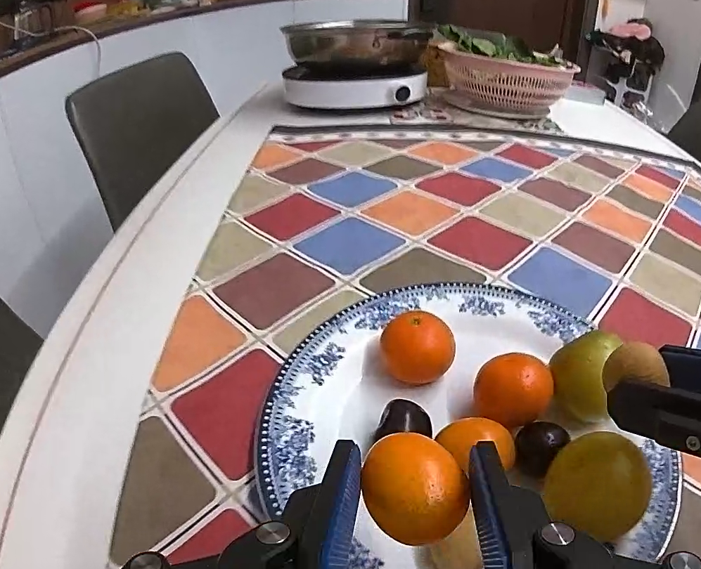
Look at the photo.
**Depth of the multicoloured checked cloth seen at (489, 204) from the viewer, in m? Number only.**
0.400

**The white table seen at (88, 373) closer than the brown kiwi seen at (633, 366)? (Y/N)**
N.

**How much distance separates the camera from the steel pan seen at (356, 57), in m? Number only.**
0.609

**Report the depth value at the blue-patterned white plate seen at (306, 387). Report lengths in m. Number only.**
0.223

